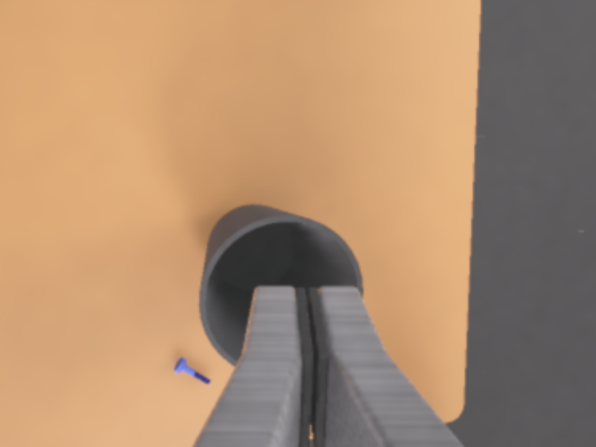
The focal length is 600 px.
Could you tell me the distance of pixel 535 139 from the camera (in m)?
0.429

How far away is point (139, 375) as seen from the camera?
1.300ft

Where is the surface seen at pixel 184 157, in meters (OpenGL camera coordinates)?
(-0.071, 0.042, -0.370)

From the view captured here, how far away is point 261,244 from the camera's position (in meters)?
0.391

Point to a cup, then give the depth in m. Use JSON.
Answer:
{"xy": [266, 266], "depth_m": 0.396}

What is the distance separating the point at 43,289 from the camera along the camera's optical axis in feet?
1.208

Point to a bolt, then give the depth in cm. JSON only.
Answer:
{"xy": [188, 370], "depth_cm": 39.6}

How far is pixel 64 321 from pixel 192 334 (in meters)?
0.080

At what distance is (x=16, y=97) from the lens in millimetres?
338

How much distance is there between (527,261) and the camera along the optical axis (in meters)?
0.450

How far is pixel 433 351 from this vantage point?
0.445 meters

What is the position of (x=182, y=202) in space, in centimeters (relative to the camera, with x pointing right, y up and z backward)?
(-7.3, 1.3, -37.7)

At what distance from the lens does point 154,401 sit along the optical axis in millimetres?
403
